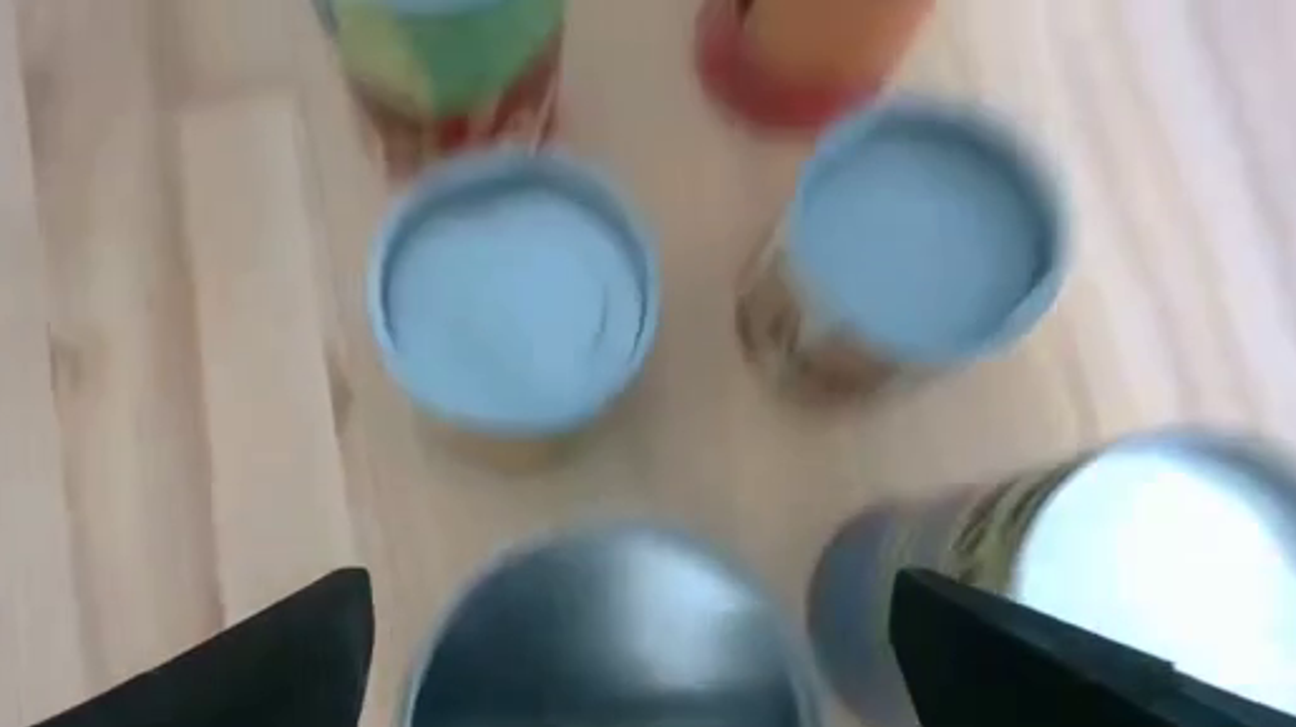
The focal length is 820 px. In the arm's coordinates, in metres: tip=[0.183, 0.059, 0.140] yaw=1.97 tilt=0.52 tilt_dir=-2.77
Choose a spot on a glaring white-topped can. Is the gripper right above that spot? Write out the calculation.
Glaring white-topped can: at (1178, 567)
Where the gripper would land: (593, 593)
Error right in the image ≈ 0.088 m
Error up in the image ≈ 0.004 m
Image right, in the arm's axes = (cos(yaw), sin(yaw)) = (cos(1.97), sin(1.97)) = (-0.389, 0.921)
Image up, in the arm's axes = (-sin(yaw), cos(yaw)) = (-0.921, -0.389)
Move = error right × image right + error up × image up = 0.088 × (-0.389, 0.921) + 0.004 × (-0.921, -0.389) = (-0.038, 0.079) m
New position = tip + move = (0.183, 0.059) + (-0.038, 0.079) = (0.145, 0.138) m
Distance to move = √((-0.038)² + 0.079²) = 0.088 m
Lined up (within 0.02 m)? 0.088 ≥ 0.02, so no
